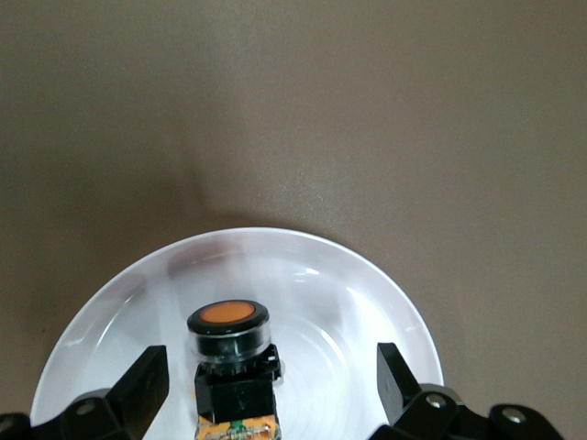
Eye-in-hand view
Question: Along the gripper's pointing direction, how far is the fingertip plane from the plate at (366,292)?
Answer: 0.009 m

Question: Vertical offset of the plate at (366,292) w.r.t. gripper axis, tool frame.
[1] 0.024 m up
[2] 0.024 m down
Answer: 1

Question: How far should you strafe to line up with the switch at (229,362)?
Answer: 0.016 m to the left

